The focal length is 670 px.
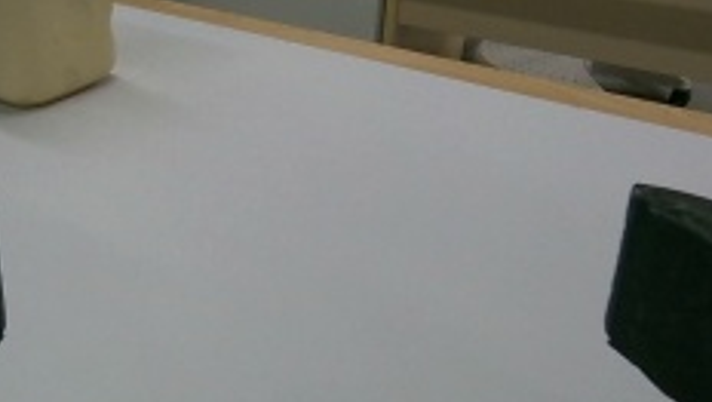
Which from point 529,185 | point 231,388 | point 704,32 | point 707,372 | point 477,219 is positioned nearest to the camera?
point 707,372

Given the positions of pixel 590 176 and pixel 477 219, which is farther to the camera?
pixel 590 176

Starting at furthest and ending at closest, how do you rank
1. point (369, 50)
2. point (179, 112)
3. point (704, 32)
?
1. point (704, 32)
2. point (369, 50)
3. point (179, 112)

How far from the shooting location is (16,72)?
1.102 feet

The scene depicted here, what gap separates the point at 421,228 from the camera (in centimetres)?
29.1

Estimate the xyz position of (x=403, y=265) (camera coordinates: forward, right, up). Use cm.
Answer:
(26.7, 1.7, -2.5)

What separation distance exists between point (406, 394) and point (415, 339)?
0.03 meters

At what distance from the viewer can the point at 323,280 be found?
252mm

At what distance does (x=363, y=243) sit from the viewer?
27.6cm

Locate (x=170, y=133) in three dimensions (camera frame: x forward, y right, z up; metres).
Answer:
(0.345, -0.099, 0.036)

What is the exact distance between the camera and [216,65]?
438mm

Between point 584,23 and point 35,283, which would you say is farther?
point 584,23

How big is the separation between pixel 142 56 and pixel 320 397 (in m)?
0.32

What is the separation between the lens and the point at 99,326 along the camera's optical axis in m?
0.22

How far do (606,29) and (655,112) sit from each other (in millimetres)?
1012

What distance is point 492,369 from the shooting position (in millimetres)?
224

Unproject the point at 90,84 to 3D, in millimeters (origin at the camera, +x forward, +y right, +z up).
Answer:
(392, -165, 73)

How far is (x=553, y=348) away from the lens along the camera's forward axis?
0.24 meters

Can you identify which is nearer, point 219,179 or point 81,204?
point 81,204

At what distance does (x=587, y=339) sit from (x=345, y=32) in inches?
57.29

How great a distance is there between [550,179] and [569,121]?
7.6 centimetres

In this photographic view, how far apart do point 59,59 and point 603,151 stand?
0.972 feet

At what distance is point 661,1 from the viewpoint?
52.79 inches
